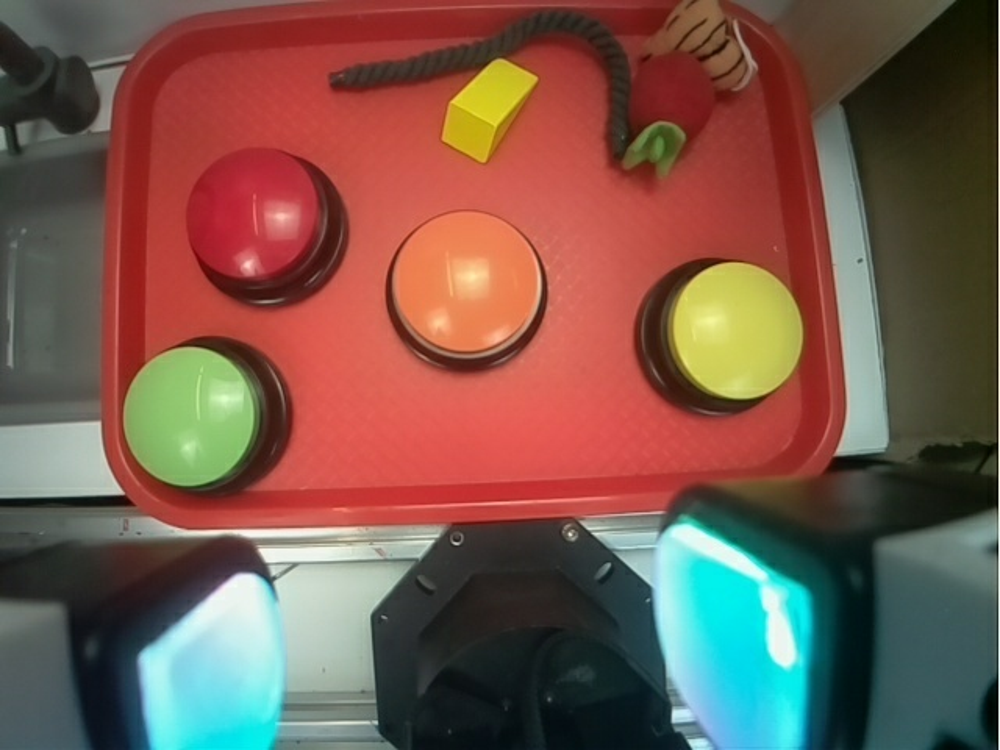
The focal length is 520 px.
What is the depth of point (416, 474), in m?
0.29
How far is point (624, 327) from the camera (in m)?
0.29
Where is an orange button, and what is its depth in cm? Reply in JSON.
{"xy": [466, 285], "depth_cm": 25.7}
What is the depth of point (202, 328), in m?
0.29
